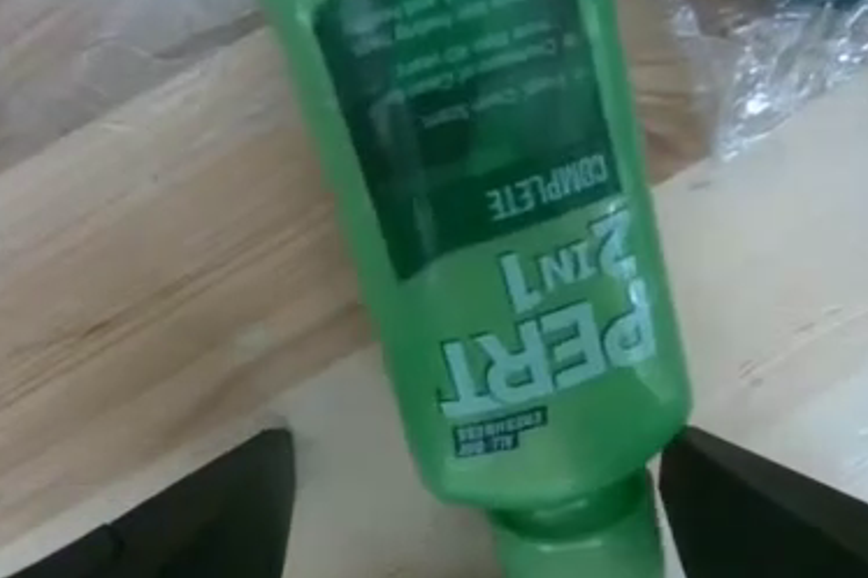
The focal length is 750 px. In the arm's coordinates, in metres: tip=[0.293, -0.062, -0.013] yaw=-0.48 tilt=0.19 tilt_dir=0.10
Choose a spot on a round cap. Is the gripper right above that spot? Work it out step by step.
Round cap: pixel (576, 546)
Spot straight below the gripper: (487, 452)
Gap right in the picture ≈ 0.007 m
Gap up in the picture ≈ -0.007 m
Picture right, in the arm's axes = (cos(yaw), sin(yaw)) = (cos(-0.48), sin(-0.48)) = (0.887, -0.462)
Picture up, in the arm's axes = (-sin(yaw), cos(yaw)) = (0.462, 0.887)
Move = gap right × picture right + gap up × picture up = 0.007 × (0.887, -0.462) + (-0.007) × (0.462, 0.887) = (0.003, -0.009) m
New position = tip + move = (0.293, -0.062) + (0.003, -0.009) = (0.296, -0.071) m
Distance to move = √(0.003² + (-0.009)²) = 0.009 m
Lined up (within 0.02 m)? 0.009 < 0.02, so yes
